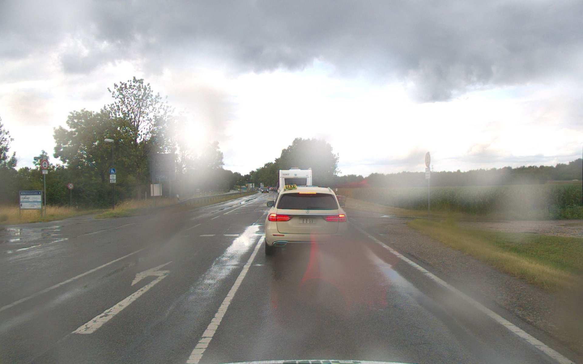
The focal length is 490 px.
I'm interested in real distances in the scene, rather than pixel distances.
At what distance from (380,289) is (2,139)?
55374 millimetres

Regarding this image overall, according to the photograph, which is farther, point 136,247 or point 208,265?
point 136,247

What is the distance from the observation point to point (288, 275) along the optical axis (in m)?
8.14

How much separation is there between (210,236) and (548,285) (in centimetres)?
950

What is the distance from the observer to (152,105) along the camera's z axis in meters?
47.8

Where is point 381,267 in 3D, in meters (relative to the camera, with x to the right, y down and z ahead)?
(1.55, 1.55, 8.97)

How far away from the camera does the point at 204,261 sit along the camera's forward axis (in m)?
9.79

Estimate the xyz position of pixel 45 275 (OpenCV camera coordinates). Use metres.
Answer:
(-4.38, 1.61, 8.55)

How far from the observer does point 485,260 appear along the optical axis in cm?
1080

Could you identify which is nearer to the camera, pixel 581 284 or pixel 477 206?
pixel 581 284

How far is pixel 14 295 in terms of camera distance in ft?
22.4

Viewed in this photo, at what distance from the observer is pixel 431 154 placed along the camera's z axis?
799 inches

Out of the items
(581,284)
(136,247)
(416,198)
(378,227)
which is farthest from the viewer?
(416,198)

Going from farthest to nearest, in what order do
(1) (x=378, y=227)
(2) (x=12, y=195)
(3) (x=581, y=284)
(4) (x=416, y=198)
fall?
(2) (x=12, y=195)
(4) (x=416, y=198)
(1) (x=378, y=227)
(3) (x=581, y=284)

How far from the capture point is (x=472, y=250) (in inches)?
481

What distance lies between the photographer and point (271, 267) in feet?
29.9

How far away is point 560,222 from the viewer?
25350 millimetres

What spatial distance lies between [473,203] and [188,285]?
25546 mm

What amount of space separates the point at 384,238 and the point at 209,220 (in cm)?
1082

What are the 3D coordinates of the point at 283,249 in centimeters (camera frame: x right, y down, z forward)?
(-26, 135, 986)

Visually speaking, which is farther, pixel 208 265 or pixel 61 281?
pixel 208 265

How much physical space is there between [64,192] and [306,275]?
194 feet

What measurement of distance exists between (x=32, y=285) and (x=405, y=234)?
11.5 metres
